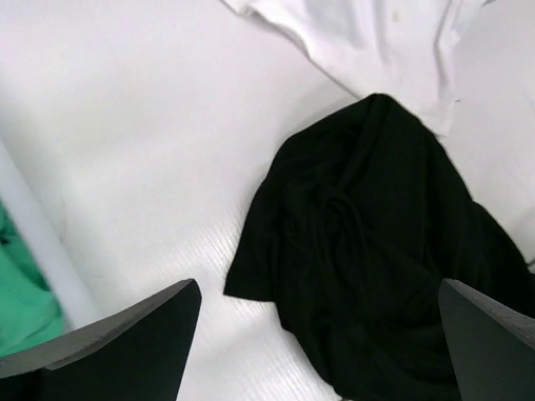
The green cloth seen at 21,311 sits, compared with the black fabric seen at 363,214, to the left in the photo.
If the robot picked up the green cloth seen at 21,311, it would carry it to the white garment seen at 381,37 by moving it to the right in the frame.
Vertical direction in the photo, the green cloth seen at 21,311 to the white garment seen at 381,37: up.
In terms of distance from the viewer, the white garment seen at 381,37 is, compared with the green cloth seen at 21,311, farther.
